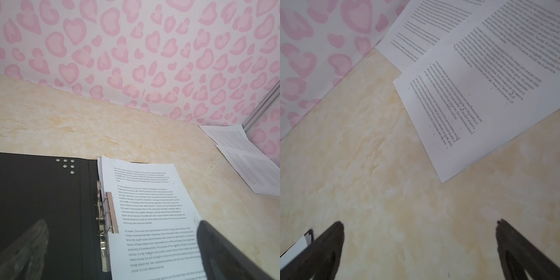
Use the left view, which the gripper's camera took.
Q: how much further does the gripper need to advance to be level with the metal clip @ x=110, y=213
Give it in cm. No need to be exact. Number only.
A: 12
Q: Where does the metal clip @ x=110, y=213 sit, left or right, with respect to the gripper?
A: left
